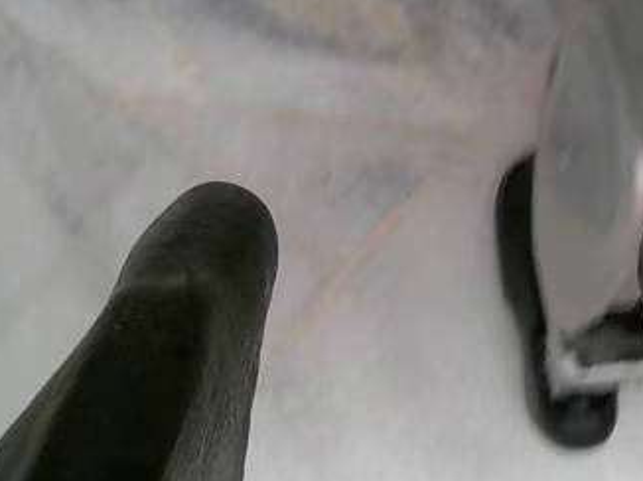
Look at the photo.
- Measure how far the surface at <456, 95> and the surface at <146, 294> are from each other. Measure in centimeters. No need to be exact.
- 49 centimeters
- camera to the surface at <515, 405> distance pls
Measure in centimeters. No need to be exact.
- 56 centimeters
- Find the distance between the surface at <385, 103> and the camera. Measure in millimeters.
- 548 millimeters
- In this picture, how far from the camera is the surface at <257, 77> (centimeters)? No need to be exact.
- 56 centimeters
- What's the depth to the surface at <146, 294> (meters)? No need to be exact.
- 0.07 meters
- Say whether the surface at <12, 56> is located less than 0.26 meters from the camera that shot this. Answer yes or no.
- no
